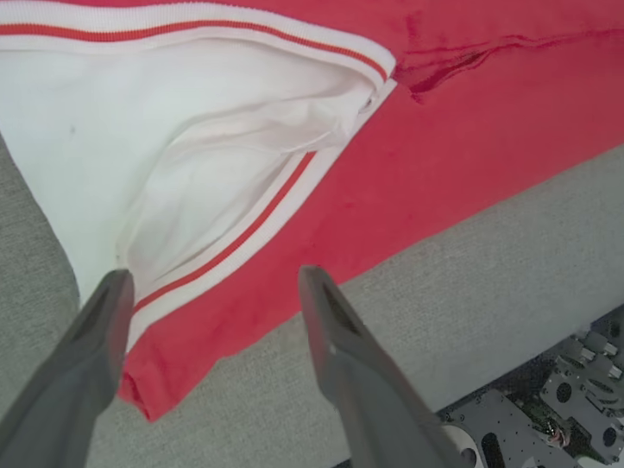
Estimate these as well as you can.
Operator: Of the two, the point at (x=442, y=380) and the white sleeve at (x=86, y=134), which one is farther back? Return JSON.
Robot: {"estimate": "point at (x=442, y=380)"}
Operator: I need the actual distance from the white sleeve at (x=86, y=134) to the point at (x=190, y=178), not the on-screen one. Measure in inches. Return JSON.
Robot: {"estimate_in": 2}
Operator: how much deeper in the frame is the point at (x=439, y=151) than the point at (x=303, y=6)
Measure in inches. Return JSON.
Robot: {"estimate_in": 2}
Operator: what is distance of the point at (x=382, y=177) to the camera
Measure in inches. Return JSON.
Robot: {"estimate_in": 9}
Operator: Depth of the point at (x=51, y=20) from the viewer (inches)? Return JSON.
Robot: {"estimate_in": 6}
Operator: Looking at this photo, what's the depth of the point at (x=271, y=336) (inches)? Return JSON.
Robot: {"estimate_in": 8}
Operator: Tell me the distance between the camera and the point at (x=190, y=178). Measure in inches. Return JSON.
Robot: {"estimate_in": 7}
